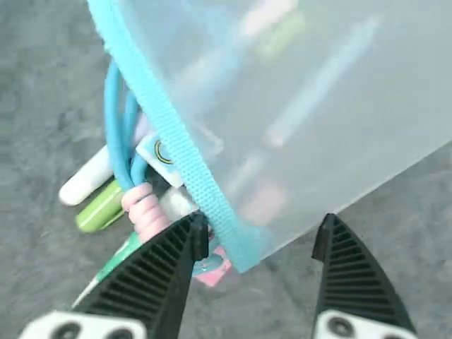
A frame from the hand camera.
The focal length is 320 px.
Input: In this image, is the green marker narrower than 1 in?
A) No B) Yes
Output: B) Yes
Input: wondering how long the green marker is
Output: 1 in
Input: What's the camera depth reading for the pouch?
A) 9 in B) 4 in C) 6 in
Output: C) 6 in
